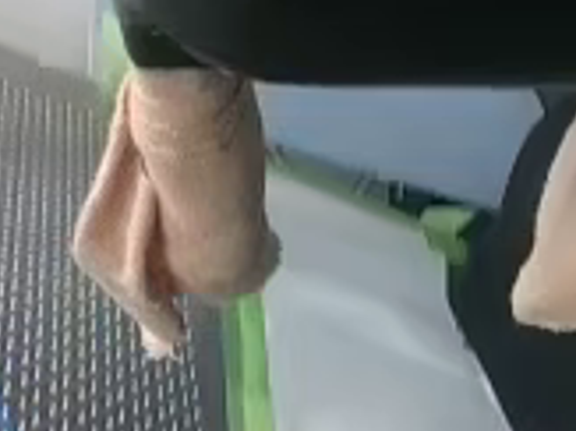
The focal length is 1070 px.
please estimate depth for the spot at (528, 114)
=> 1.50 meters
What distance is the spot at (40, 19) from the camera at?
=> 1.12 meters
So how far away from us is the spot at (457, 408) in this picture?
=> 0.98 meters
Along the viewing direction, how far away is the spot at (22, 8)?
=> 1.12 meters
